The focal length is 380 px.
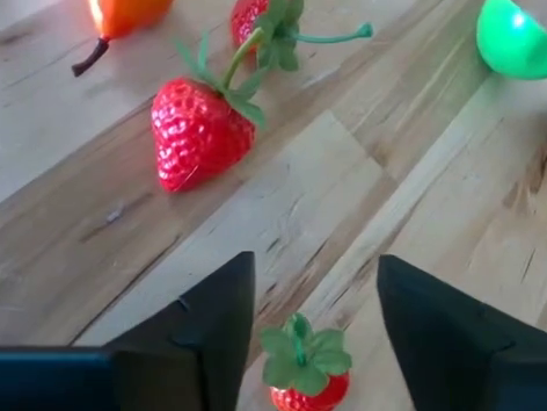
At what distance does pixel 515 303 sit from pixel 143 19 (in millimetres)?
184

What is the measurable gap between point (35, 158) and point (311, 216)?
91 millimetres

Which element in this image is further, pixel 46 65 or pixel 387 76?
pixel 387 76

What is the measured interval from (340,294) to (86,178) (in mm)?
94

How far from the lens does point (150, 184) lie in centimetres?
12.3

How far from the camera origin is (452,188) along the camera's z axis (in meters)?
0.164

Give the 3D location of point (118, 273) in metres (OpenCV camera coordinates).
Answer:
(-0.047, 0.021, 0.114)

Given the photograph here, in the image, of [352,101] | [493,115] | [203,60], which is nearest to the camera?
[203,60]

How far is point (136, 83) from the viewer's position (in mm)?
130

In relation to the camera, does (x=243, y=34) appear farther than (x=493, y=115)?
No

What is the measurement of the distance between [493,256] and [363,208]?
6.7cm

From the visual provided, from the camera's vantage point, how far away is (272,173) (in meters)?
0.138

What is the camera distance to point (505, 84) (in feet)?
0.630

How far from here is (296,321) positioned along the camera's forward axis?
122mm

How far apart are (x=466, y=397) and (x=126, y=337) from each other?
2.28 inches

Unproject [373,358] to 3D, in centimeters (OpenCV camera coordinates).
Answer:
(3.6, 5.5, 13.4)

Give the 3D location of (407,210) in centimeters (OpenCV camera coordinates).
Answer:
(5.5, 0.2, 15.3)

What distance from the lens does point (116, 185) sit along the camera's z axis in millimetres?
120

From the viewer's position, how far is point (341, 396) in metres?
0.116

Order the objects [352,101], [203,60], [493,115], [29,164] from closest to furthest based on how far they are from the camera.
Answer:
1. [29,164]
2. [203,60]
3. [352,101]
4. [493,115]

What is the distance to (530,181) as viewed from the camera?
0.593 feet

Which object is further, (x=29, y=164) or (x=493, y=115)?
(x=493, y=115)

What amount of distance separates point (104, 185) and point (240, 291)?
0.063m
